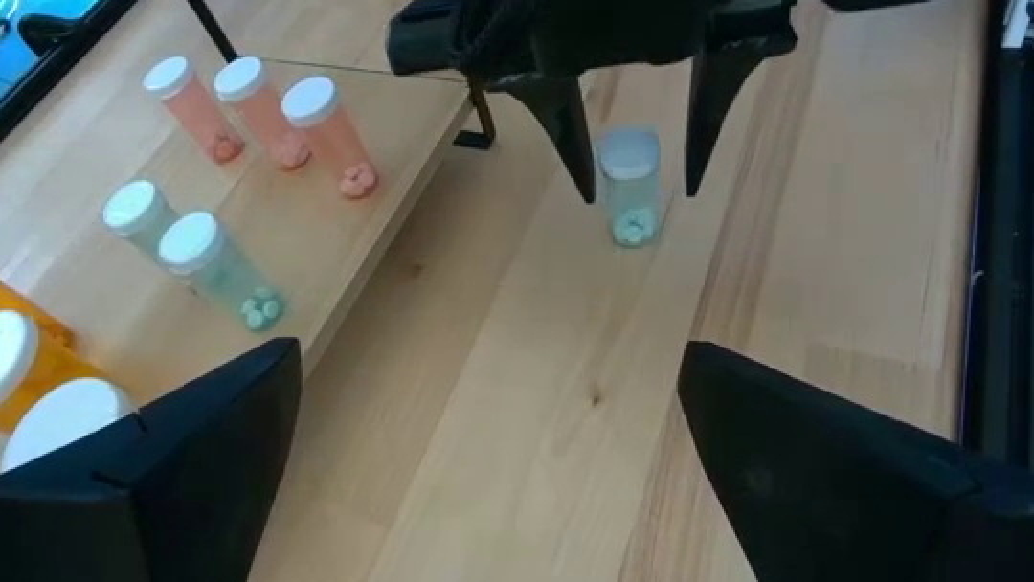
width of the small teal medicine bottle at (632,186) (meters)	0.025
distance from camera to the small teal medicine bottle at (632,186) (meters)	0.273
